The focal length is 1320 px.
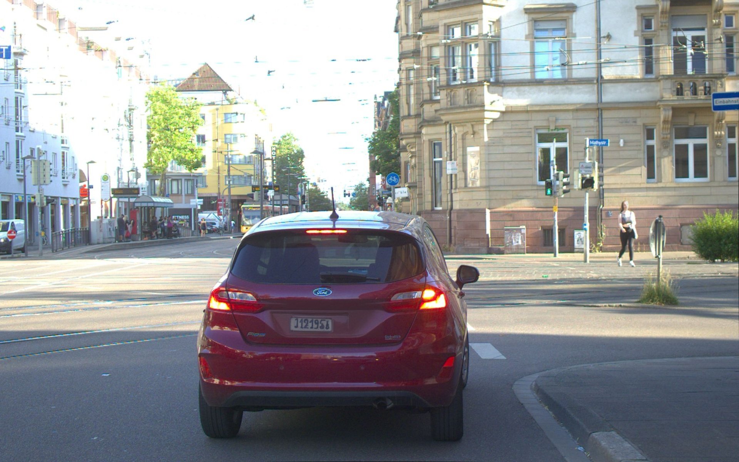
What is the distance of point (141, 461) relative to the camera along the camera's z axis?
7.99 meters

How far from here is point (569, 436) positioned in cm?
884

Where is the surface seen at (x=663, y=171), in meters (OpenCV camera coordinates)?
(12.18, -2.26, 54.13)

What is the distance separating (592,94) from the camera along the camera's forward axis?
161 feet

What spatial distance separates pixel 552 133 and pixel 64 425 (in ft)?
155

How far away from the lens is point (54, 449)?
8.38 metres

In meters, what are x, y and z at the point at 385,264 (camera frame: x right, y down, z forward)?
(0.11, 0.23, 7.79)

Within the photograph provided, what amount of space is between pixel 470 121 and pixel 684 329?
1329 inches

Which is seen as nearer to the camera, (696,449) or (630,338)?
(696,449)

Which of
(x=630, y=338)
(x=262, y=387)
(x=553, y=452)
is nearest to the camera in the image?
(x=262, y=387)

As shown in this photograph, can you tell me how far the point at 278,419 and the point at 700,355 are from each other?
722 centimetres

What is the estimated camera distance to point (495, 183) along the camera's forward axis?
1949 inches

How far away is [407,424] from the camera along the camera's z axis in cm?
920

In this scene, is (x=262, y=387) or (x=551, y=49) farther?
(x=551, y=49)

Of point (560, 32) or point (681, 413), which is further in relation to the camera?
point (560, 32)

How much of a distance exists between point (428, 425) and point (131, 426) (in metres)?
2.07

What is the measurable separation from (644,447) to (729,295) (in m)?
14.8

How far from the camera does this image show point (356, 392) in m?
7.62

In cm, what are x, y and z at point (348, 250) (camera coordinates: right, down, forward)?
(-11, 14, 783)

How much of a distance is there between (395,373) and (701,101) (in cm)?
4192

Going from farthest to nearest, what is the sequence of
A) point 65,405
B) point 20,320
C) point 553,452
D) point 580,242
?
point 580,242 > point 20,320 > point 65,405 > point 553,452

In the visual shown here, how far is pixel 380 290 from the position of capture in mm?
7709

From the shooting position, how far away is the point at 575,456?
813cm
